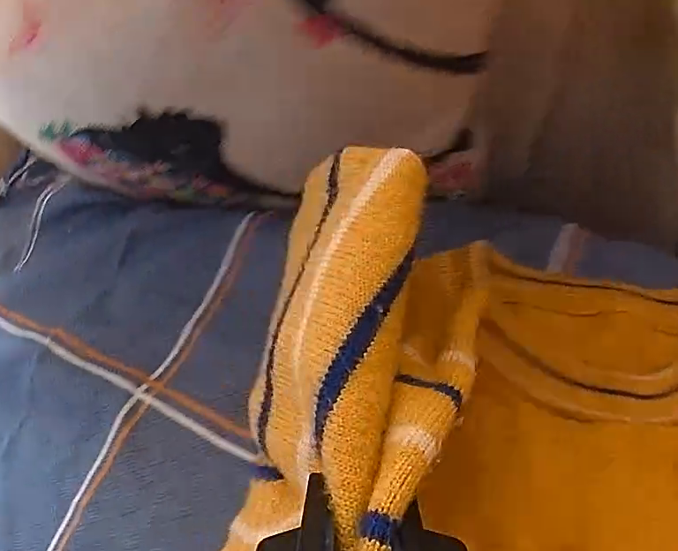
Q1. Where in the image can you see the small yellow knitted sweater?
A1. (672, 499)

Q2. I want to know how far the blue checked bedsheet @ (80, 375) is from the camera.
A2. 292 mm

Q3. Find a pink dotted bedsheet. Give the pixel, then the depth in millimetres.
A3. Not found

